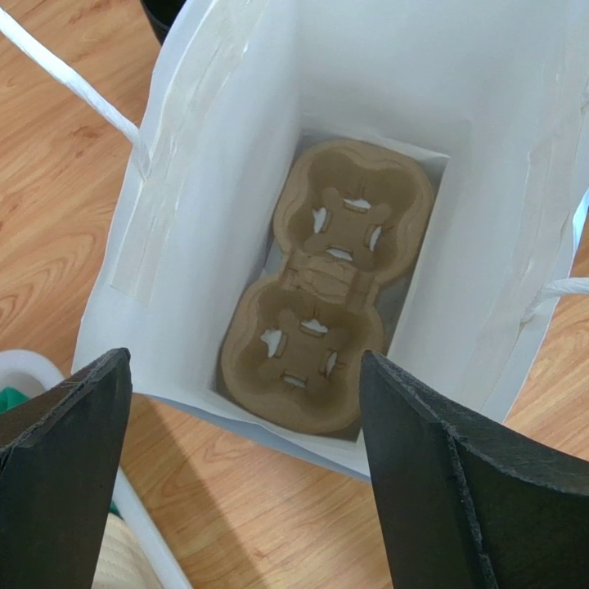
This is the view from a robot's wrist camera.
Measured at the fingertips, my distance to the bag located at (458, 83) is 23.6 cm.
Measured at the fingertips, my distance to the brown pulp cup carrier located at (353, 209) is 31.1 cm.
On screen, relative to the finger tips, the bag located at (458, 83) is higher.
